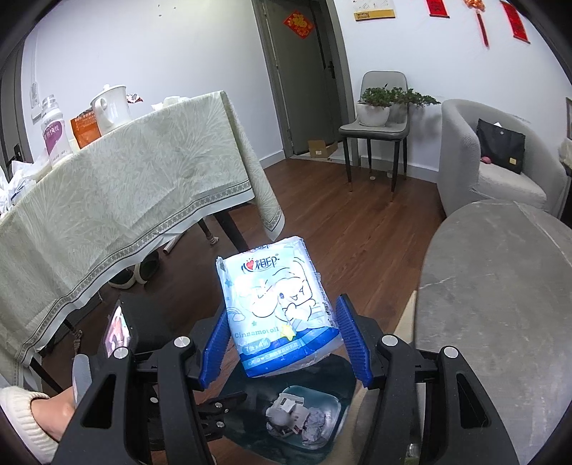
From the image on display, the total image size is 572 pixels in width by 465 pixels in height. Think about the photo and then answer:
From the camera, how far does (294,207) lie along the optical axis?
4.510 feet

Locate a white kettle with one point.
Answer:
[109,107]

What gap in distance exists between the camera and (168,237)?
1.467 ft

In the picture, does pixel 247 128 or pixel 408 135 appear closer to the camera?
pixel 408 135

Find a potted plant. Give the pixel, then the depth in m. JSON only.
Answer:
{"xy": [375, 104], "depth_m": 1.003}

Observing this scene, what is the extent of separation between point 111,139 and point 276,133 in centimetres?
207.3

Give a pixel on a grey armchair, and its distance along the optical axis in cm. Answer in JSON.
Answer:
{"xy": [460, 152], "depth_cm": 61.5}

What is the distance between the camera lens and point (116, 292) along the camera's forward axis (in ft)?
3.339

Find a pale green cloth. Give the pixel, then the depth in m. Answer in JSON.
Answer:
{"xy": [118, 193], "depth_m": 0.335}

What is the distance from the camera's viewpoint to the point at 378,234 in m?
1.019

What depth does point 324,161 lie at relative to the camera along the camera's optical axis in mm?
2004

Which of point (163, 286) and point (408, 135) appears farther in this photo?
point (408, 135)

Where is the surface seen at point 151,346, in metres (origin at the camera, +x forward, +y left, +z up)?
(0.106, 0.083, -0.066)

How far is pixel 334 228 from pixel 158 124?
0.942m

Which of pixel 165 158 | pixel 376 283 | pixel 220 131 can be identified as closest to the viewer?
pixel 165 158

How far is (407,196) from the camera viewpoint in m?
1.237

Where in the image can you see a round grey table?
(501,286)

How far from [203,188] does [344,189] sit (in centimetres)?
116.6

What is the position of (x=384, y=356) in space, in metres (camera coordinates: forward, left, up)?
(0.070, -0.038, -0.044)

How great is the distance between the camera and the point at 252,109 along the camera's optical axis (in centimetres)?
181.0

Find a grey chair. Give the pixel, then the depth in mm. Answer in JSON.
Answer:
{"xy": [398, 132], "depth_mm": 1000}

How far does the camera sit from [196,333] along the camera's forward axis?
8.5cm

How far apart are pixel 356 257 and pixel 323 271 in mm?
163
